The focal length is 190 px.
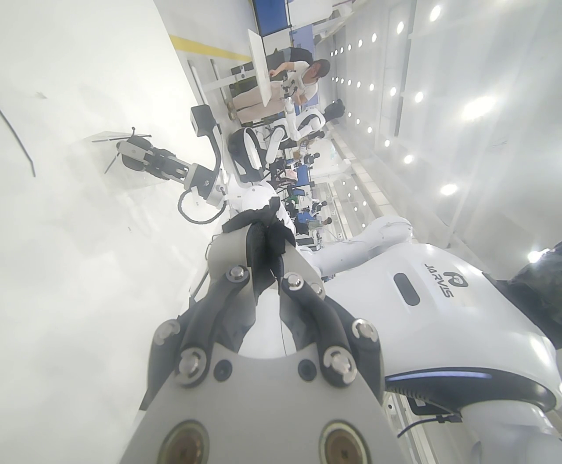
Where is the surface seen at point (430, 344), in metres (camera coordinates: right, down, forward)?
(0.256, 0.182, 0.313)

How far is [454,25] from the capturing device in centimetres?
315.1

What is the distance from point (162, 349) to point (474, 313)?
44.7cm

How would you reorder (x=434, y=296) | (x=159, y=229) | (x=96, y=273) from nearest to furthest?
(x=96, y=273), (x=434, y=296), (x=159, y=229)

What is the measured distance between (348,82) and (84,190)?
754.7cm

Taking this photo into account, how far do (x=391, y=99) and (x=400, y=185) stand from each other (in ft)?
6.685

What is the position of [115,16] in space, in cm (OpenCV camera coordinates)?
(-31.8, -43.9, 40.2)

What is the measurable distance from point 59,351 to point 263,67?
2.621 m

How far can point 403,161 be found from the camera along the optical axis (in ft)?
15.430

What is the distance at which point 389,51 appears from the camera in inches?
173.48

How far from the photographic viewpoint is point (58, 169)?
26.9 cm

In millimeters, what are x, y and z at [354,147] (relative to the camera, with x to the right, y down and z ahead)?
(2554, -2515, 5927)

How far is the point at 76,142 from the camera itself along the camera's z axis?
0.297 m

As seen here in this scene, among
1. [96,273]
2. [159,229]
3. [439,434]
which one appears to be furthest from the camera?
[439,434]

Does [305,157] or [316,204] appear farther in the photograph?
[316,204]

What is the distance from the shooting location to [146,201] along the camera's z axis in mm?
405

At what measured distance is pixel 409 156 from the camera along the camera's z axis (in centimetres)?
452.1

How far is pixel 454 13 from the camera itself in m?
3.122

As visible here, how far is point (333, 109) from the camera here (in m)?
2.498

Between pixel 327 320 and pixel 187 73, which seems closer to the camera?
pixel 327 320

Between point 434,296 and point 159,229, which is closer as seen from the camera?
point 434,296

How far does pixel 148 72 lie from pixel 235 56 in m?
3.778

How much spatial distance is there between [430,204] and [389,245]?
4.907 meters
